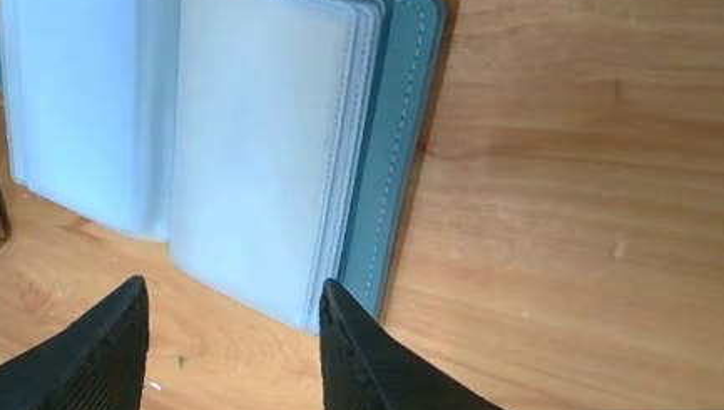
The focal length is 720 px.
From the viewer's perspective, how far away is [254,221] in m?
0.202

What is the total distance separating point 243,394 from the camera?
0.829ft

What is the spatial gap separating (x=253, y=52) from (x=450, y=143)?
55 millimetres

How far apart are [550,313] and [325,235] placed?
2.31 inches

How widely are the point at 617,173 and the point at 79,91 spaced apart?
0.516 feet

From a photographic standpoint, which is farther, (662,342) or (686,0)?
(662,342)

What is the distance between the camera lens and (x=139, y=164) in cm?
21.9

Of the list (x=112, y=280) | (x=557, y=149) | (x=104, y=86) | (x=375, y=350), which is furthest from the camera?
(x=112, y=280)

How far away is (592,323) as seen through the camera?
0.173 metres

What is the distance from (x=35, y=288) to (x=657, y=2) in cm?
27.3

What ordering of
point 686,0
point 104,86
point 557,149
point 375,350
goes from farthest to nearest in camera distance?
1. point 104,86
2. point 557,149
3. point 686,0
4. point 375,350

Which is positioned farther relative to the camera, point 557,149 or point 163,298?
point 163,298

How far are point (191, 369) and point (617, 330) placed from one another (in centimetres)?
15.7

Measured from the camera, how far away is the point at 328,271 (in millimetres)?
196

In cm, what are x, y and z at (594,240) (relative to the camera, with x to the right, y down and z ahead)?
(5.0, 0.8, 16.6)

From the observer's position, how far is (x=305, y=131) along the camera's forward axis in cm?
18.3

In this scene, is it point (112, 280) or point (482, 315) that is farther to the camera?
point (112, 280)

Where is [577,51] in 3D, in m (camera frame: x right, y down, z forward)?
(0.043, -0.031, 0.153)

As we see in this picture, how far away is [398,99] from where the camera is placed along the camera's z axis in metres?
0.171

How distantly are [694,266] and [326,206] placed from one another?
0.084 metres

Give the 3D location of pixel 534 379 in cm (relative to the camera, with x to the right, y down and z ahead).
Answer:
(4.2, 4.3, 18.7)

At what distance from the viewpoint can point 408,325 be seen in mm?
202

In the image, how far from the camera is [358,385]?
9.0cm
